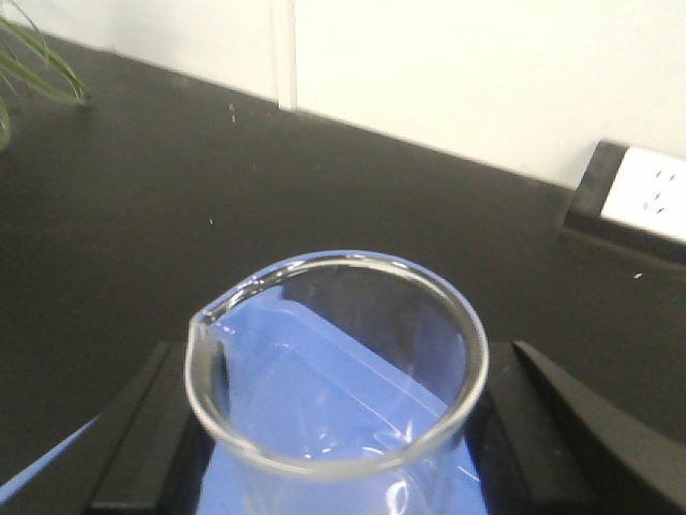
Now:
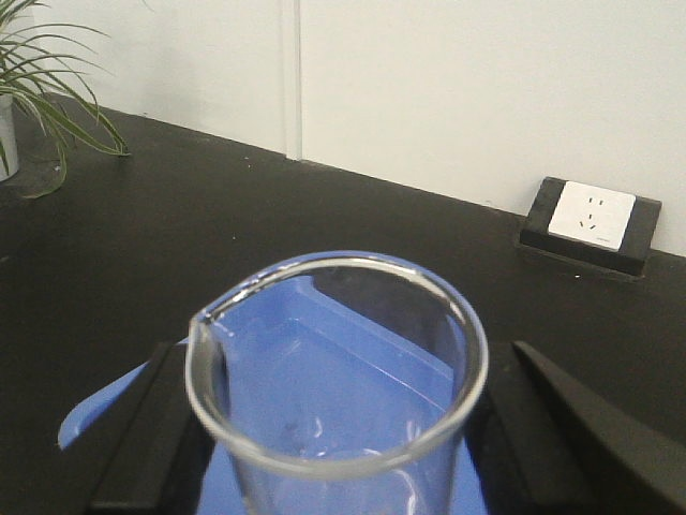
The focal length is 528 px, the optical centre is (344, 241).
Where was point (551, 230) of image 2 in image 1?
[606, 213]
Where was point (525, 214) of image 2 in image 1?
[573, 188]
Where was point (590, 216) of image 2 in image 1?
[657, 195]
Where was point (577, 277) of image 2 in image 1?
[638, 276]
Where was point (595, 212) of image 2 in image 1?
[664, 191]
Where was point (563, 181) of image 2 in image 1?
[623, 148]
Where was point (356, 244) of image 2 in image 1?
[362, 229]
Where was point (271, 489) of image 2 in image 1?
moved
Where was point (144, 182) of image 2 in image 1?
[105, 141]
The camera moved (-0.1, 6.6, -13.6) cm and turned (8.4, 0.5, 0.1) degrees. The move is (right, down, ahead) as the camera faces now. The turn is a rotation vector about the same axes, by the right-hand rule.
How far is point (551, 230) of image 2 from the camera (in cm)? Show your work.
Same point in image 1: (606, 213)
Lens distortion: small
Without the rotation = (606, 213) rotated by (-8.4, -0.5, -0.1) degrees = (601, 290)
Shift in y = 290 - 230 = 60 px
Pixels from centre = 290 - 241 = 49 px
Depth = (focal length · move down - pixels from centre · move ahead) / shift = (528 · 6.6 - 49 · (-13.6)) / 60 = (3484.8 - (-666.4)) / 60 = 4151.2 / 60 = 69.2 cm
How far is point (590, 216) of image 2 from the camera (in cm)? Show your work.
Same point in image 1: (657, 195)
Lens distortion: small
Without the rotation = (657, 195) rotated by (-8.4, -0.5, -0.1) degrees = (650, 272)
Shift in x = 650 - 590 = 60 px
Pixels from centre = 650 - 344 = 306 px
Depth = (focal length · move right - pixels from centre · move ahead) / shift = (528 · (-0.1) - 306 · (-13.6)) / 60 = (-52.8 - (-4161.6)) / 60 = 4108.8 / 60 = 68.5 cm
